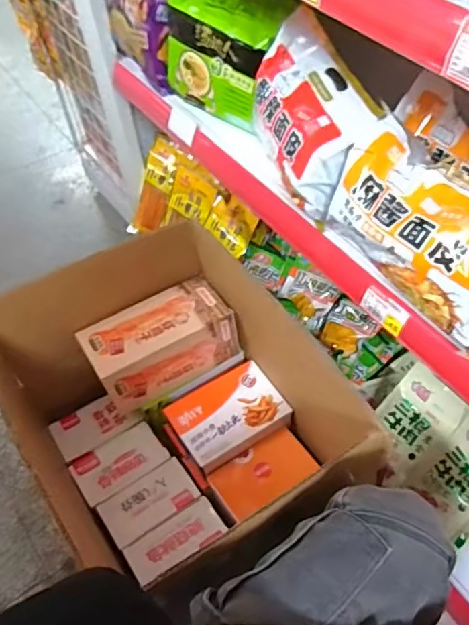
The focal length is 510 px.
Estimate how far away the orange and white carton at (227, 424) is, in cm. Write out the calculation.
Endpoints: (180, 444), (273, 384)
True span ~ 18.7 cm
Span in pixels = sqrt((273 - 180)**2 + (444 - 384)**2) = 111 px
Depth = focal length * true span / span in pixels = 510 * 18.7 / 111 = 85.9 cm
